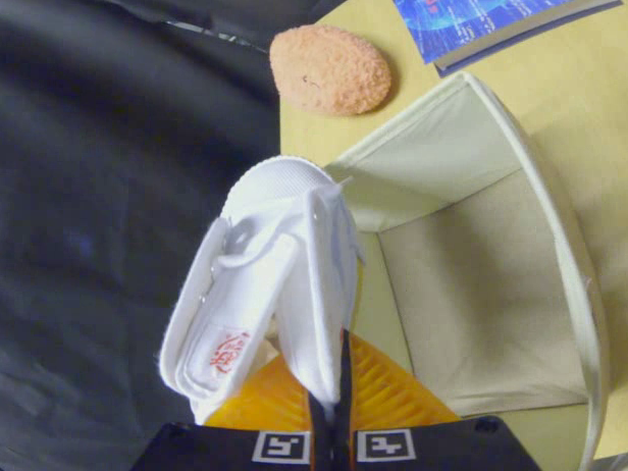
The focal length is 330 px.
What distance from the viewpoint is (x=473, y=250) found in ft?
0.951

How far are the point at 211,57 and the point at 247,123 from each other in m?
0.212

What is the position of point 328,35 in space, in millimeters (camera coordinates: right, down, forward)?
(16, -300, 365)

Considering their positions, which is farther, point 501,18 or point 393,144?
point 501,18

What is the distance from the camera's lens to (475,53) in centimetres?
29.1

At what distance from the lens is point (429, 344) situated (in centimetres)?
31.6

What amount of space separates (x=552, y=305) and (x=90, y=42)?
2.823 feet

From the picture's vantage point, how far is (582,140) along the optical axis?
21.7cm

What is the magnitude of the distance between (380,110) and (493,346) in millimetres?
347

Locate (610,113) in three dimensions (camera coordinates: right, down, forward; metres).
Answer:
(0.265, -0.120, 0.191)

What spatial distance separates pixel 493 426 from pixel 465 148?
0.198 meters

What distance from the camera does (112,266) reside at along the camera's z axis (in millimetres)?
474

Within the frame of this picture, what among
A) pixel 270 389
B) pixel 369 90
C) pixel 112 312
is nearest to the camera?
pixel 270 389

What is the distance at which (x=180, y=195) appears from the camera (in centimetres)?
58.8

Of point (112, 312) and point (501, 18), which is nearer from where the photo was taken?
point (501, 18)

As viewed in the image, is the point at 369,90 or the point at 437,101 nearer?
the point at 437,101

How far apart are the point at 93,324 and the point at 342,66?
55.4 centimetres

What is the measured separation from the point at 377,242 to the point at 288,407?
0.284 metres

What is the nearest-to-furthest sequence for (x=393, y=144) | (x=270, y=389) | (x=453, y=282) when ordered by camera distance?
(x=270, y=389)
(x=393, y=144)
(x=453, y=282)

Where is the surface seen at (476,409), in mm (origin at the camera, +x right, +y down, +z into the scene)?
(159, 205, 266)

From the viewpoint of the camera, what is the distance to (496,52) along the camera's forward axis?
0.275 m

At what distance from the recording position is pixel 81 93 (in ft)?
1.493

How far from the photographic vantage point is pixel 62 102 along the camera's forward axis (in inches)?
16.81
